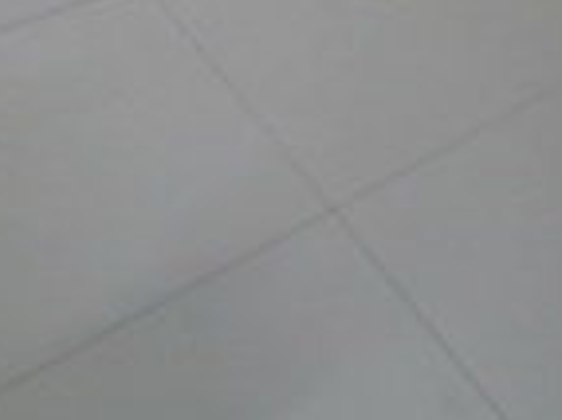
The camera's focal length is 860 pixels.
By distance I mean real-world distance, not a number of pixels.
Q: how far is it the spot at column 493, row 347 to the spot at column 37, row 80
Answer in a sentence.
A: Going straight from the spot at column 493, row 347 to the spot at column 37, row 80 covers 0.138 m.
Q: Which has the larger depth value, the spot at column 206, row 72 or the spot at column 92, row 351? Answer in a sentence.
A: Given the spot at column 206, row 72 and the spot at column 92, row 351, the farther one from the lens is the spot at column 206, row 72.
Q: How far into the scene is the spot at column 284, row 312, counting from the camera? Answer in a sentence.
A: The estimated depth of the spot at column 284, row 312 from the camera is 0.210 m.
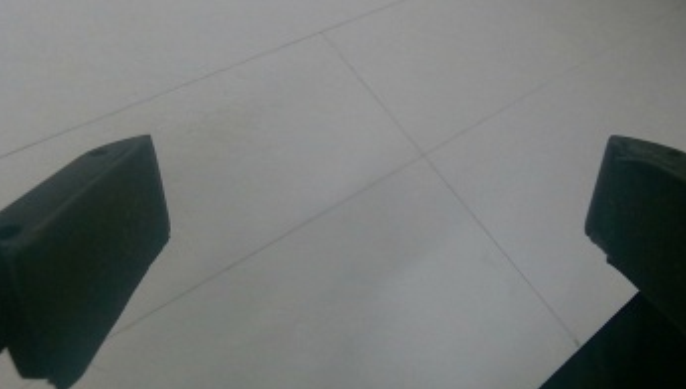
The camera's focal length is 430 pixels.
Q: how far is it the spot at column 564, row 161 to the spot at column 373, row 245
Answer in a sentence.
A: Going straight from the spot at column 564, row 161 to the spot at column 373, row 245 covers 0.115 m.
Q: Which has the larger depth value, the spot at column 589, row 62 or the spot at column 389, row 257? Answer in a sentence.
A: Given the spot at column 589, row 62 and the spot at column 389, row 257, the farther one from the lens is the spot at column 589, row 62.
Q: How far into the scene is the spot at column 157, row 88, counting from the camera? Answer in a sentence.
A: The estimated depth of the spot at column 157, row 88 from the camera is 0.210 m.
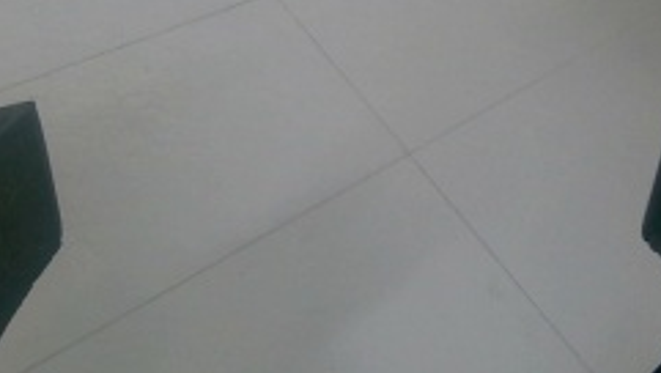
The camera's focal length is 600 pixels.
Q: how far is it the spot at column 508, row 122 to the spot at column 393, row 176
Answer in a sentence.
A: Going straight from the spot at column 508, row 122 to the spot at column 393, row 176 covers 0.060 m.
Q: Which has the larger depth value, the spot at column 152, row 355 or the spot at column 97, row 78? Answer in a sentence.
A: Given the spot at column 152, row 355 and the spot at column 97, row 78, the farther one from the lens is the spot at column 97, row 78.
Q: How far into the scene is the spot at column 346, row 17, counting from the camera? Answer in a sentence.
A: The estimated depth of the spot at column 346, row 17 from the camera is 0.253 m.
